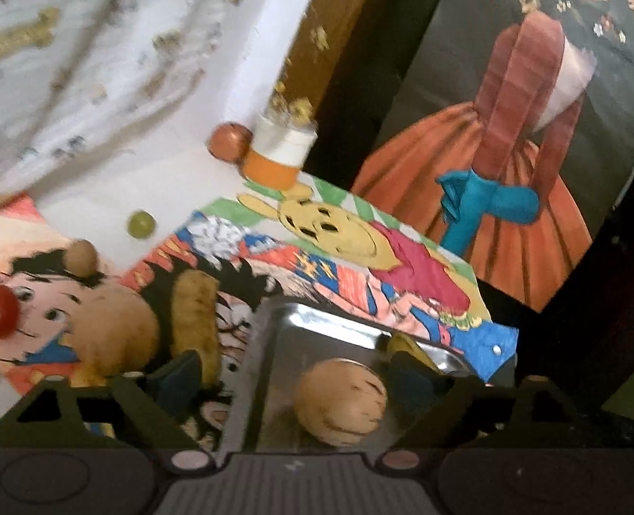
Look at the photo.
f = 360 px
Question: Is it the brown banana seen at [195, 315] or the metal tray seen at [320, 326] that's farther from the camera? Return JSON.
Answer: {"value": "metal tray"}

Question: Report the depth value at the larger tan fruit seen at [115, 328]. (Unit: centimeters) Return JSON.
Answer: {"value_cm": 16.2}

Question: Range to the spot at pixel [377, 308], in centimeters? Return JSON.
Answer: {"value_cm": 34.1}

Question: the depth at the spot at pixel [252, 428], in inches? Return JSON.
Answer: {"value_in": 7.4}

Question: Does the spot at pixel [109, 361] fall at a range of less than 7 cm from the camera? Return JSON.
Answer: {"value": false}

